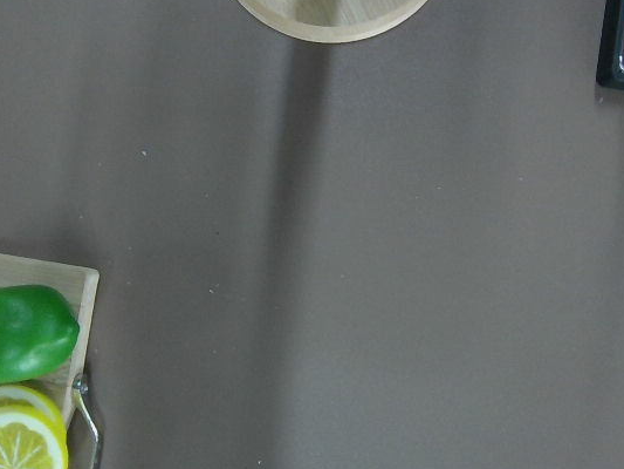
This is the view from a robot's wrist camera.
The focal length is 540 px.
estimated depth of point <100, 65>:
12.9 in
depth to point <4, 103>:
12.9 in
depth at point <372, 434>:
12.5 in
